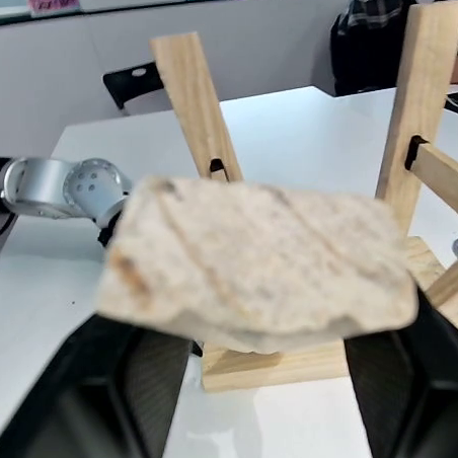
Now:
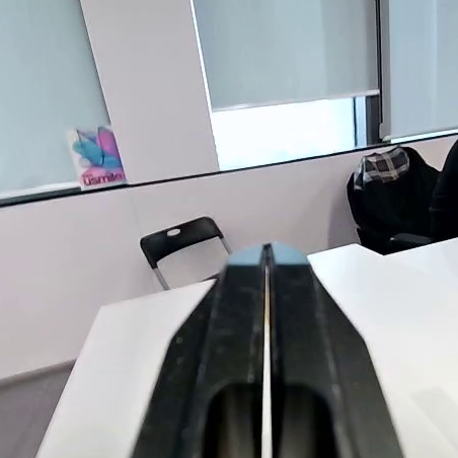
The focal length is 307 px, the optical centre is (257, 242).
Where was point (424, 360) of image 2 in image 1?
[319, 167]
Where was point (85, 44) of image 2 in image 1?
out of view
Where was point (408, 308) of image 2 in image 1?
[327, 135]
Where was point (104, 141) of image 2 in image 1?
out of view
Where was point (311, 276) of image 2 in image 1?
on the gripper
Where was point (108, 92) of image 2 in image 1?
out of view
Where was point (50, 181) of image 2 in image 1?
out of view
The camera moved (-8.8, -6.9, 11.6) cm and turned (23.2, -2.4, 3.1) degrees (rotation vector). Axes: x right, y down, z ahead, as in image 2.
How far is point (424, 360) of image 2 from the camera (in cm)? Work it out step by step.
In image 1: (319, 167)
Lens distortion: small
Corrected for the turn = (319, 167) rotated by (-23.2, 2.4, -3.1) degrees = (331, 289)
Shift in x = 331 - 424 = -93 px
Pixels from centre = 331 - 257 = 74 px
Depth = (focal length * move right - pixels from centre * move ahead) / shift = (307 * (-8.8) - 74 * 11.6) / (-93) = (-2701.6 - 858.4) / (-93) = -3560 / (-93) = 38.3 cm
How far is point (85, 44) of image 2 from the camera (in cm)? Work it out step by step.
In image 1: out of view, so can't triangulate
Depth by eye: about 138.1 cm
